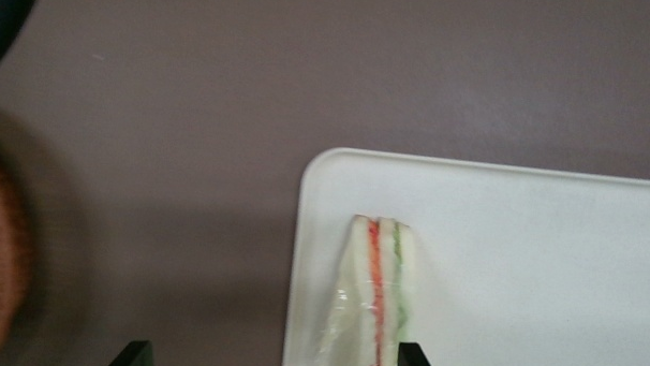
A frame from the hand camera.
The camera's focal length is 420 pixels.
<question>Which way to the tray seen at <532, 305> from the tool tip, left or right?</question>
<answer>Relative to the end effector, the tray seen at <532, 305> falls on the right.</answer>
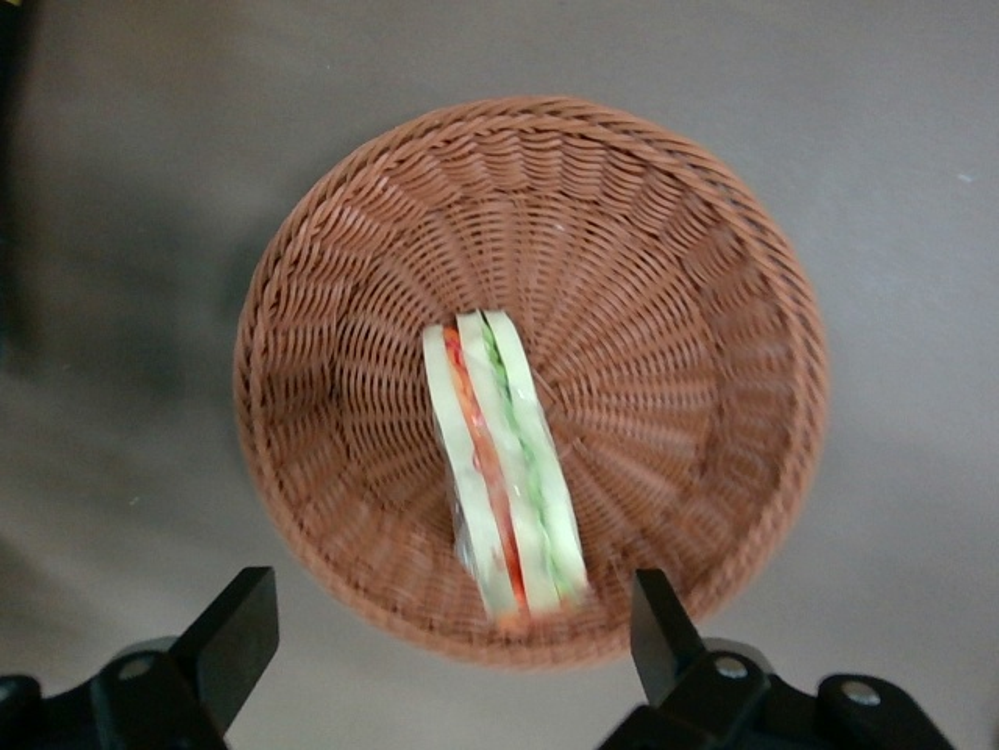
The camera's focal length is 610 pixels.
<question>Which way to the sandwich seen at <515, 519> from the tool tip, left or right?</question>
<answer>Relative to the end effector, the sandwich seen at <515, 519> falls on the right.</answer>
